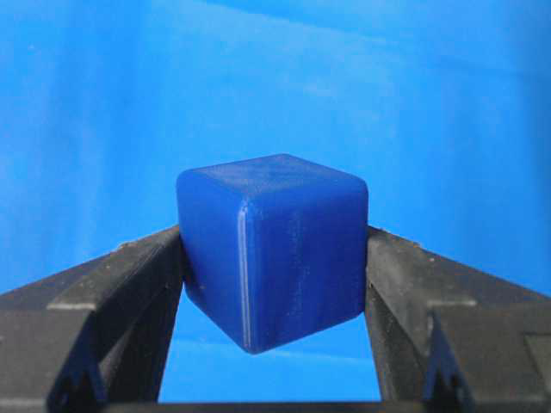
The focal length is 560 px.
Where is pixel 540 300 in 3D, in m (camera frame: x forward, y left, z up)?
(0.091, -0.044, -0.014)

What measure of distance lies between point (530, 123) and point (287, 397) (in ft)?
1.06

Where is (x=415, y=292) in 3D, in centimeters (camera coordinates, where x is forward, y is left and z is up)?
(10.1, -2.6, -1.4)

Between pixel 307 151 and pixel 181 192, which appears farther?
pixel 307 151

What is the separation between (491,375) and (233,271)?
0.06 meters

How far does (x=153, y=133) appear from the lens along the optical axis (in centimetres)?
42.6

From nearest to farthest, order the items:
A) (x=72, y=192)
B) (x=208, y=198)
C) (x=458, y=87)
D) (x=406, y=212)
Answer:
(x=208, y=198) → (x=72, y=192) → (x=406, y=212) → (x=458, y=87)

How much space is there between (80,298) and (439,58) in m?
0.47

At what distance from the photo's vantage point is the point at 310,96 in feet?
1.53

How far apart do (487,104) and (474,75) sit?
0.100 ft

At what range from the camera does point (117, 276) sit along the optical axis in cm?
10.7

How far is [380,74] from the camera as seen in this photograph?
0.49 metres

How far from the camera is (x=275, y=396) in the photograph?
0.38 meters

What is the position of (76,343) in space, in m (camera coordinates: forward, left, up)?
(0.085, 0.030, -0.020)

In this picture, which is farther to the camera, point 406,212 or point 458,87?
point 458,87

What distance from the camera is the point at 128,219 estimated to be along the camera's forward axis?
1.304 feet

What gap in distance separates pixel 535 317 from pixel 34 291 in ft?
0.27

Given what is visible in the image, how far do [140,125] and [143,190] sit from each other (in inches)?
2.14

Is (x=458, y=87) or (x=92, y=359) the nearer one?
(x=92, y=359)

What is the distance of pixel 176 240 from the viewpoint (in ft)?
0.46

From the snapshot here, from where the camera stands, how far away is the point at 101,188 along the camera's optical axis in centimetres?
40.2

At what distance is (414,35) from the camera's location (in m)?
0.51

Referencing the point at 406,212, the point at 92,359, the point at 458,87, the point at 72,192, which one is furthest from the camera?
the point at 458,87
